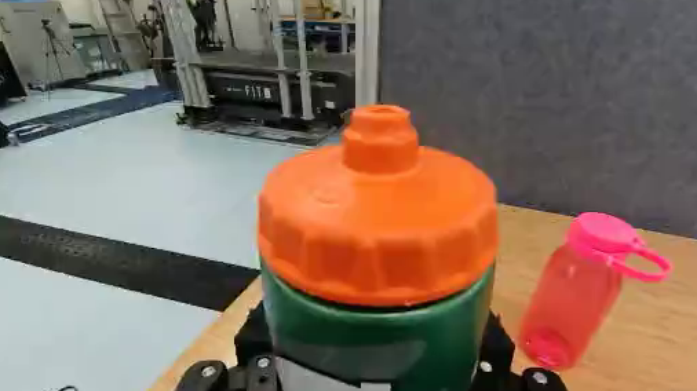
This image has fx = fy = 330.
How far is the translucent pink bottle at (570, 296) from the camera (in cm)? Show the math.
Actual span ≈ 17.4 cm
Edge pixels: (520, 347), (635, 232)
Apparent span = √((635 - 520)² + (347 - 232)²) = 163 px
Distance from the camera = focal length × actual span / apparent span = 330 × 17.4 / 163 = 35.2 cm
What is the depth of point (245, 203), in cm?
208.1
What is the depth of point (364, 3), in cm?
59.1
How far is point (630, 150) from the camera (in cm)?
57.5
